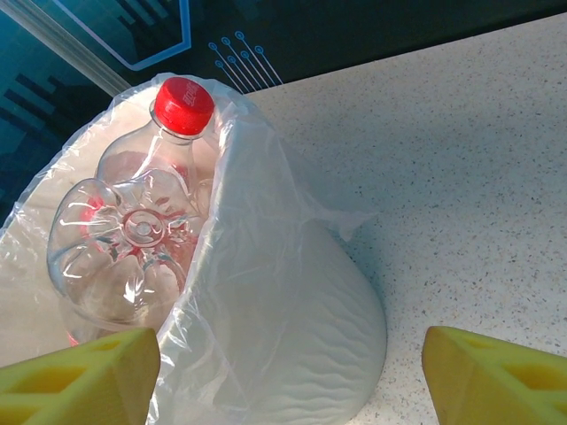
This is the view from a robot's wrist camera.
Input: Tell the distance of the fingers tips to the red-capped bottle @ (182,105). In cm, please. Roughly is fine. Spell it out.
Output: fourteen centimetres
